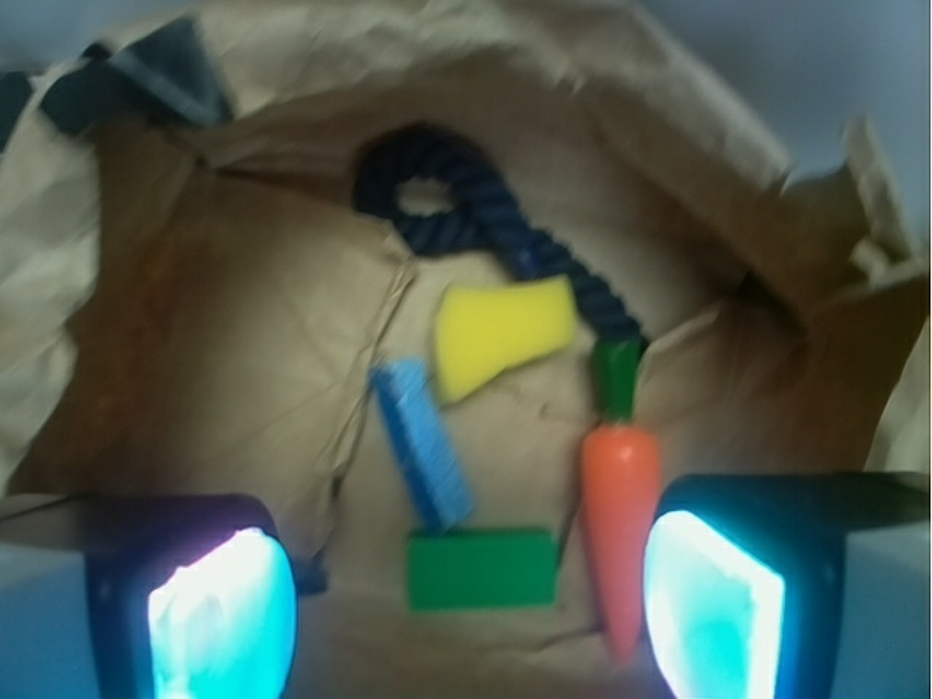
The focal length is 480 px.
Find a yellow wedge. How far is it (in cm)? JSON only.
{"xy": [503, 332], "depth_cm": 17.8}
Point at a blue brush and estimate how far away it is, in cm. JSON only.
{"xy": [424, 444], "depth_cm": 17.9}
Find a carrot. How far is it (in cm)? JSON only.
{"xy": [619, 526], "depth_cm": 17.8}
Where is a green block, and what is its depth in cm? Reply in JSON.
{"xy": [481, 570], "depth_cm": 19.2}
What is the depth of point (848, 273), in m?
0.110
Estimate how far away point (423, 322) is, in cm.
20.5
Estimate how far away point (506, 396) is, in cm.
20.8
